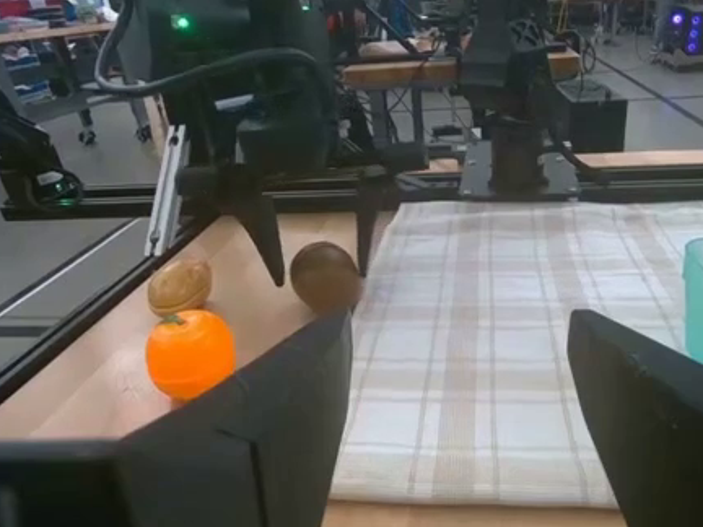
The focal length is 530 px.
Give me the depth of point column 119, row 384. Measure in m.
about 0.378 metres
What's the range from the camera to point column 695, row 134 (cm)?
about 310.7 centimetres
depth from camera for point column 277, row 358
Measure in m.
about 0.082 metres
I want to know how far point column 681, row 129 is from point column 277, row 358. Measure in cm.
about 391.8 centimetres
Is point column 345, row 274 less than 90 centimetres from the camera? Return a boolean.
true
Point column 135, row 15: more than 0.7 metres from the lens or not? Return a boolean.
false
